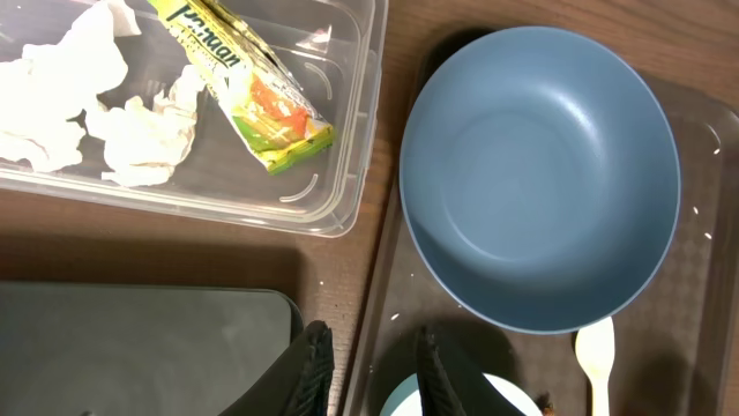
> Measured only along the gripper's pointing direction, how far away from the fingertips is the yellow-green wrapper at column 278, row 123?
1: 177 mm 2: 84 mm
1
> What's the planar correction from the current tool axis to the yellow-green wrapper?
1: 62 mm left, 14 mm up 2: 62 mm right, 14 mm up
1
